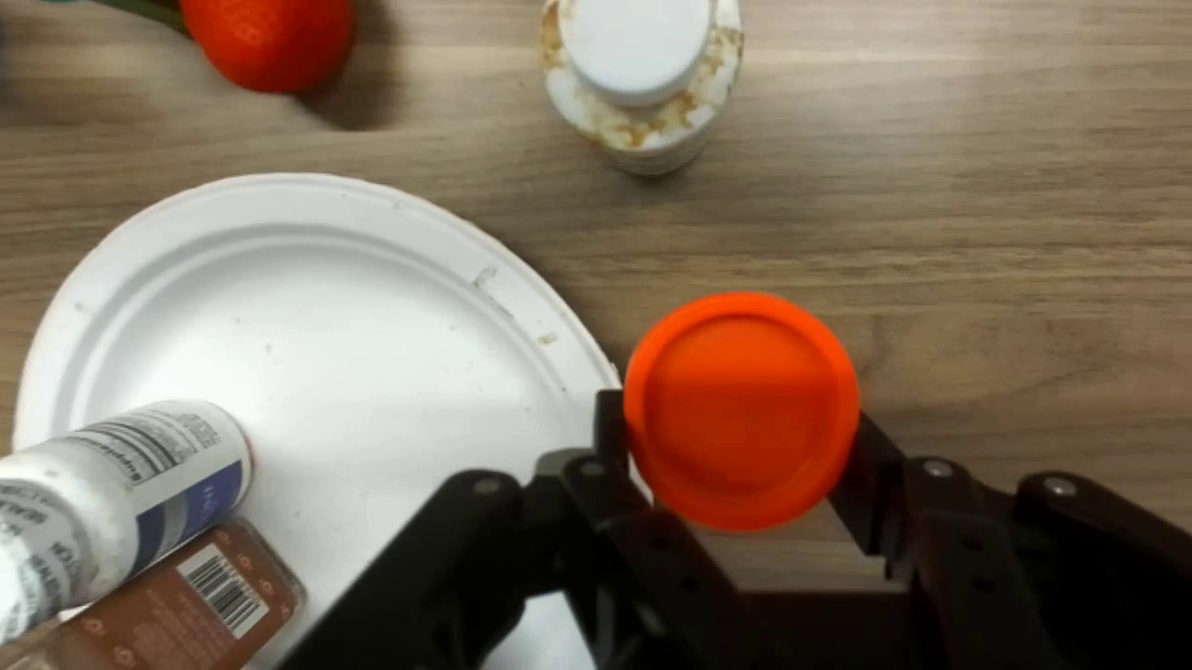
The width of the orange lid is 5.1 centimetres.
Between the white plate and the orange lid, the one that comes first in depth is the orange lid.
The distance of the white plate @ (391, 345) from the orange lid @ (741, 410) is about 12.9 centimetres.
